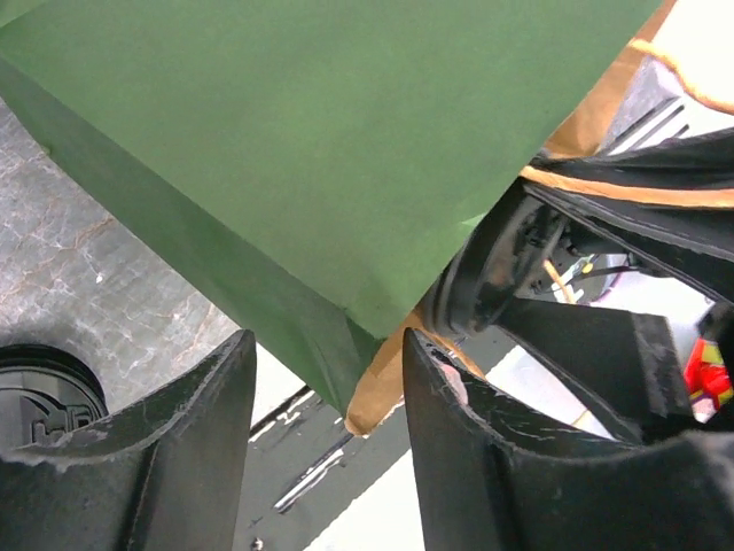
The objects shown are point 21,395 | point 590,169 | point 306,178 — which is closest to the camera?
point 306,178

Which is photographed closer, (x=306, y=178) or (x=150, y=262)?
(x=306, y=178)

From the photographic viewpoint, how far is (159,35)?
6.91 inches

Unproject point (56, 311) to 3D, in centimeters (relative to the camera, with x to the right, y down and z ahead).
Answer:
(-20.4, 2.4, 31.1)

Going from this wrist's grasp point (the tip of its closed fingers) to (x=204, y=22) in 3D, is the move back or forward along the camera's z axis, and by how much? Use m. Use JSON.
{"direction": "forward", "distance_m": 0.028}

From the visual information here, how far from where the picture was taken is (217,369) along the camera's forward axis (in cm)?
10.4

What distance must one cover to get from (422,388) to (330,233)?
0.054 metres

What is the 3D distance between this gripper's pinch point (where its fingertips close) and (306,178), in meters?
0.049

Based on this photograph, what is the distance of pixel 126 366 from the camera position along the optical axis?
0.337 meters

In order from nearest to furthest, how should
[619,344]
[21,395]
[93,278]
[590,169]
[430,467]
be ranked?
1. [430,467]
2. [590,169]
3. [619,344]
4. [21,395]
5. [93,278]

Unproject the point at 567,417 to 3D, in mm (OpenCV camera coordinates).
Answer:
(243, 173, 619)

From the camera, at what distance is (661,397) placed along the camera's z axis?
0.680ft

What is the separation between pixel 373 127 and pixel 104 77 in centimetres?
9.9

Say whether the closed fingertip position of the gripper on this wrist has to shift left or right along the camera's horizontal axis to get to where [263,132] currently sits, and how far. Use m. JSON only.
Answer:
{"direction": "left", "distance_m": 0.021}

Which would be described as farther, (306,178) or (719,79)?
(719,79)

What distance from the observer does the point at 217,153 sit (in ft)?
0.508

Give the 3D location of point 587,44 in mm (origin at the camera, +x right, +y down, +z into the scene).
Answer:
(73, -77, 169)

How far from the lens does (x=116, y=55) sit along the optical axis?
0.173 meters

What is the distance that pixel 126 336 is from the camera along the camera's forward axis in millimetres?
336

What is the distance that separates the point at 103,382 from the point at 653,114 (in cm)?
74.1

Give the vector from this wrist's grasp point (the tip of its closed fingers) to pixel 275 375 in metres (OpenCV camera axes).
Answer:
(-0.063, 0.063, 0.253)

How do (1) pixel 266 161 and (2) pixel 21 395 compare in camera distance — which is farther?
(2) pixel 21 395

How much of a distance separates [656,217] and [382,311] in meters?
0.090

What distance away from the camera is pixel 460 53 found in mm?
169

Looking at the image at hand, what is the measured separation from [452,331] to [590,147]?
0.342 ft

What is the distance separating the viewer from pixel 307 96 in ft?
0.532
